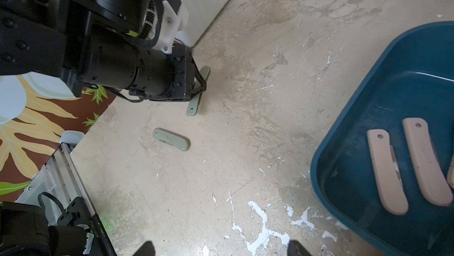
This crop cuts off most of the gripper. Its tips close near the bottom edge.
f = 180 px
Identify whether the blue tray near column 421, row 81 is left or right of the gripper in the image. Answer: right
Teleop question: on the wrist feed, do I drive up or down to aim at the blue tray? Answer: up
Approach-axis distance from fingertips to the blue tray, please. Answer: 19.7 centimeters
